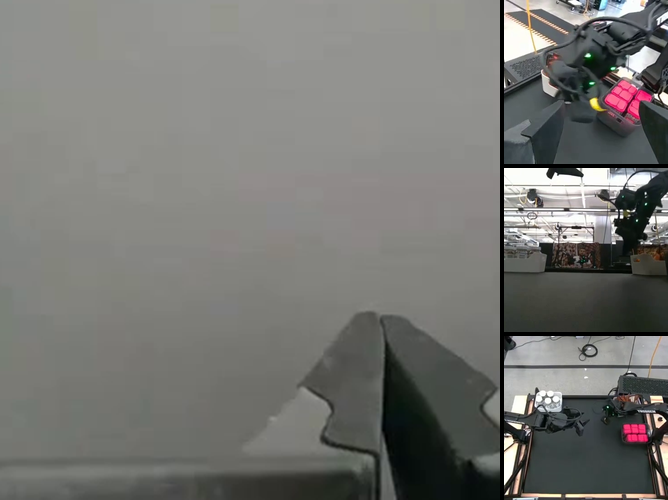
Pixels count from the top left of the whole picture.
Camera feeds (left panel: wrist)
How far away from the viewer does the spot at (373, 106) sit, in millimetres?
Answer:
around 200 mm
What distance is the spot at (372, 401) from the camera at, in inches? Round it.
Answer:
around 3 in
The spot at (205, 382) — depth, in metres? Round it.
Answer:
around 0.18 m
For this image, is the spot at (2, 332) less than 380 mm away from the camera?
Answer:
yes
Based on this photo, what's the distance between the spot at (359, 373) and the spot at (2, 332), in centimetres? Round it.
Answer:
around 14 cm
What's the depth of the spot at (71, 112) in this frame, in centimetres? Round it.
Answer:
around 20 cm
